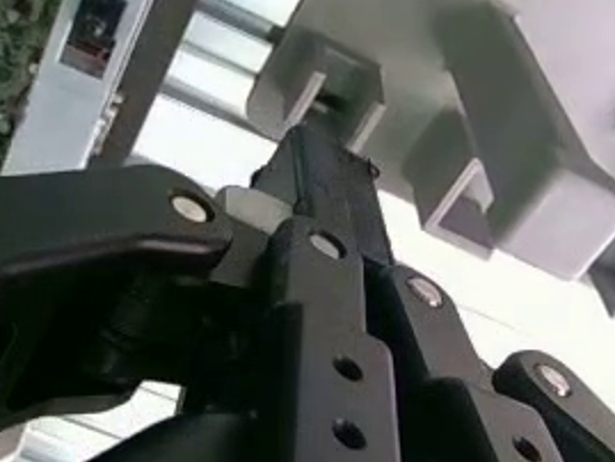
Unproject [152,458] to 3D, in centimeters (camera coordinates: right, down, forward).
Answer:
(-1.4, 2.0, 8.0)

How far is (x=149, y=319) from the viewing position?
107mm

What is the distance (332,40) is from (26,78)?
123 millimetres

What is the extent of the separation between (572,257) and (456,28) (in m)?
0.141

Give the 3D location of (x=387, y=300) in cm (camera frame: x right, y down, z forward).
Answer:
(1.1, 0.9, 12.3)

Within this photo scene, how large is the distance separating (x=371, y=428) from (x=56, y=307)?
0.037m

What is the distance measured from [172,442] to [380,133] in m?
0.311

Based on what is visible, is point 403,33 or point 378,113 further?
point 403,33

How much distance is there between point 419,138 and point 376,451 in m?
0.310

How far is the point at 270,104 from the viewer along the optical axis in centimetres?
37.6

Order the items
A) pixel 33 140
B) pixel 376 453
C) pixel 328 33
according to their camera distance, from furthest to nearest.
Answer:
pixel 328 33 → pixel 33 140 → pixel 376 453

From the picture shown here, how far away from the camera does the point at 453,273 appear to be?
426mm

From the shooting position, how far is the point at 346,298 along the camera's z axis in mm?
110

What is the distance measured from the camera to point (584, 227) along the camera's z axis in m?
0.243

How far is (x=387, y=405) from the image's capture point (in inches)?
3.60

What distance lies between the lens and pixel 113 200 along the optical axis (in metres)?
0.105

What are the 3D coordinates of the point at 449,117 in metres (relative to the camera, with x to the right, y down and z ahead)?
(0.058, -0.047, 0.377)

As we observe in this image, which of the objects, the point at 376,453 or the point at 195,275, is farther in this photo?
the point at 195,275

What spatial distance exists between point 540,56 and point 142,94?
0.522 ft

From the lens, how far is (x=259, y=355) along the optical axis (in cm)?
10.0

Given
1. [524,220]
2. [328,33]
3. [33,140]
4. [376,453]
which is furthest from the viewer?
[328,33]

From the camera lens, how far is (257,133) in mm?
389

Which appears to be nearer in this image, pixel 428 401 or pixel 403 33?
pixel 428 401
